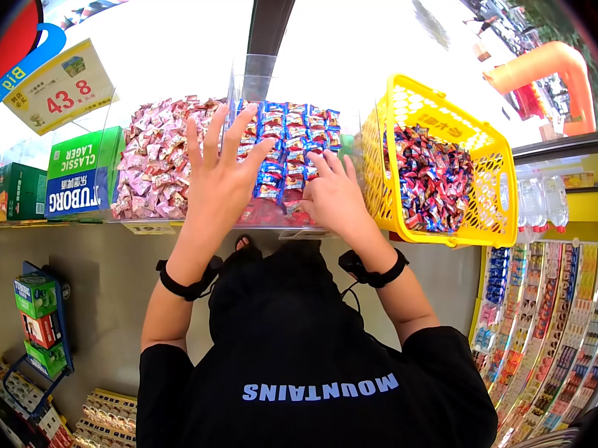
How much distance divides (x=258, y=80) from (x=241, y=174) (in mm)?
312

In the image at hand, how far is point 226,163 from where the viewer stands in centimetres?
24.7

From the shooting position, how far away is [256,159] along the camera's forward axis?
10.57 inches

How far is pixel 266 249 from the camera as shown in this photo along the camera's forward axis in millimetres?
1527

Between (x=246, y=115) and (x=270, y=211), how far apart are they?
26.3 cm

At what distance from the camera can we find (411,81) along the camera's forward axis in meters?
0.328

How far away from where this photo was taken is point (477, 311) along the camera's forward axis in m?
2.137

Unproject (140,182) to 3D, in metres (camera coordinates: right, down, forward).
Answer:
(-0.303, -0.082, 0.358)

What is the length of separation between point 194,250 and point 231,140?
0.138 metres

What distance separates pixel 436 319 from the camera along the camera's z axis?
323mm

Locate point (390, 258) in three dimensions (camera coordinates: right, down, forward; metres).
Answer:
(0.141, 0.052, 0.331)

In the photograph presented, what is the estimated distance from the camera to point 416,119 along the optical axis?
1.475 ft

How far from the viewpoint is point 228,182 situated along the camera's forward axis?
0.837 feet

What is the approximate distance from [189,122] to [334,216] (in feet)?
0.753

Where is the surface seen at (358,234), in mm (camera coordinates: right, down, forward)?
(83, 14, 313)

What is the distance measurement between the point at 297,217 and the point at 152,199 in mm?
298

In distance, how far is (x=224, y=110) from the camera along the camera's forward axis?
227 millimetres
